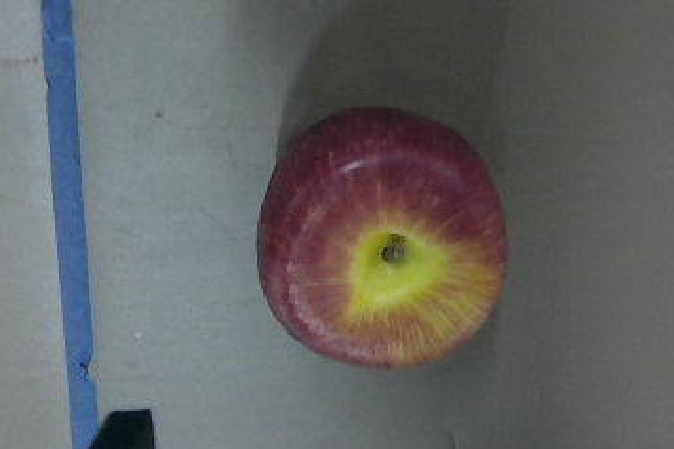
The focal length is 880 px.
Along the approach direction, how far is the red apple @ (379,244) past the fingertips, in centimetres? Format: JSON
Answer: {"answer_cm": 9}
